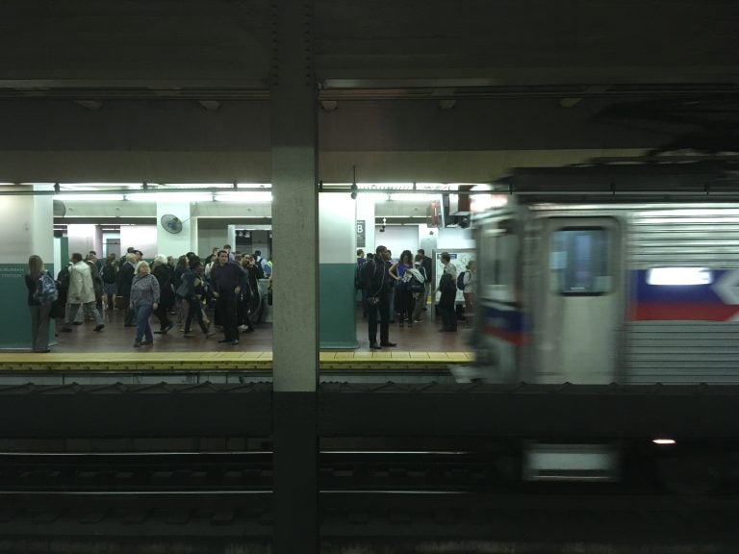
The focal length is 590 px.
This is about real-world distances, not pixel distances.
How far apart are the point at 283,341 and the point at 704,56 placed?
2.88 m

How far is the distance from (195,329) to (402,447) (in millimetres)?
8666

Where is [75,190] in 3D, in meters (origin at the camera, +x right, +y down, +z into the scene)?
(-4.40, -1.29, 8.81)

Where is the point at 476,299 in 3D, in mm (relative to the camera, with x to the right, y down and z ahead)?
(1119, 236, 6141)

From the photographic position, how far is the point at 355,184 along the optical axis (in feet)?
26.3

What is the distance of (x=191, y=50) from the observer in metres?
3.36

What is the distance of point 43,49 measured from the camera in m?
3.37

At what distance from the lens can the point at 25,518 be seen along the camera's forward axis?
15.7ft

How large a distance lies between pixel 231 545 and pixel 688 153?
5.85 m

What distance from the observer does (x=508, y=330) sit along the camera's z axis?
5.23 meters

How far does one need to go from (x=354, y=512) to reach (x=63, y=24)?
4.00 m

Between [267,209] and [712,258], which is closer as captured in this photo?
[712,258]

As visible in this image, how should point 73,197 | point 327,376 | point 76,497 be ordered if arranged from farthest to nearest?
point 73,197, point 327,376, point 76,497

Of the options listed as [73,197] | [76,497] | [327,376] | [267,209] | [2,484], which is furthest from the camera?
[267,209]

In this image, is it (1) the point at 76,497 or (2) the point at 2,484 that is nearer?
(1) the point at 76,497

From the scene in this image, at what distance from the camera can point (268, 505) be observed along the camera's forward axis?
4.89 m

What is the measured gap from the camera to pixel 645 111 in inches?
239

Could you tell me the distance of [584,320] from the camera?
4.95 meters

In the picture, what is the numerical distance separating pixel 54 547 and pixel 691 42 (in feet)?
17.8

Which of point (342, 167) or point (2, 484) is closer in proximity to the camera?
point (2, 484)

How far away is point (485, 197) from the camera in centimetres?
635

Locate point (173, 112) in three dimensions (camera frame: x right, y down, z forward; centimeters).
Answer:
(-256, -216, 769)

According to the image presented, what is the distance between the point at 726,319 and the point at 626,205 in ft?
4.10
